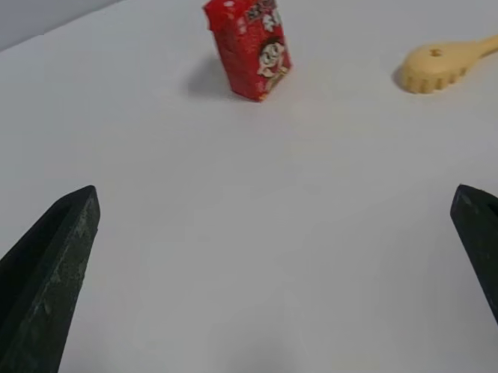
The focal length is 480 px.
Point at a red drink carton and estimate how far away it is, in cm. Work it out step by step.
Pixel: (240, 9)
Edges: (217, 45), (282, 27)
Size in the image = sqrt((282 - 217)^2 + (45 - 27)^2) = 67 px
True size: about 5.1 cm
Depth = focal length * true size / size in the image = 480 * 5.1 / 67 = 36.5 cm
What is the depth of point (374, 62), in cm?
38.2
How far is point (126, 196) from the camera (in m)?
0.380
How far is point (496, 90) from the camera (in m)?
0.335
